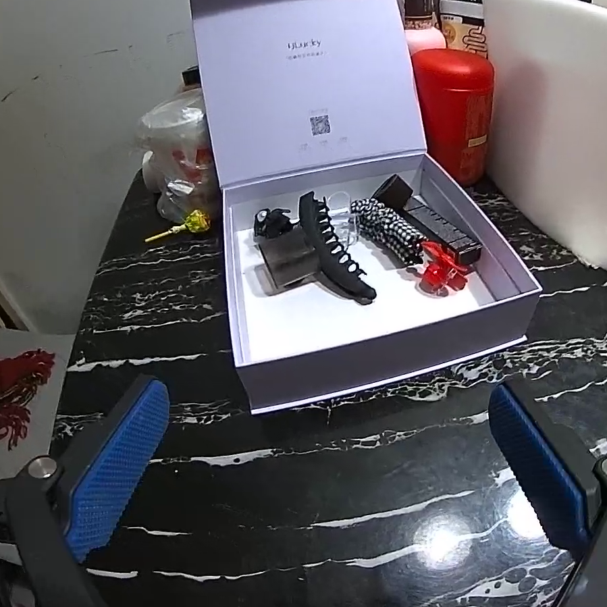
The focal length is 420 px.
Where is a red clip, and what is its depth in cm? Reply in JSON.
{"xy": [445, 271], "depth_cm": 34.8}
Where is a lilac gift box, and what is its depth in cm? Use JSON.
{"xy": [310, 94], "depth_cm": 40.3}
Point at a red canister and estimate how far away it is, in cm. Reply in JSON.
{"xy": [456, 82], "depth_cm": 39.0}
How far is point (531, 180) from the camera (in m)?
0.403
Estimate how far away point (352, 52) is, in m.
0.399
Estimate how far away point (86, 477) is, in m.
0.067
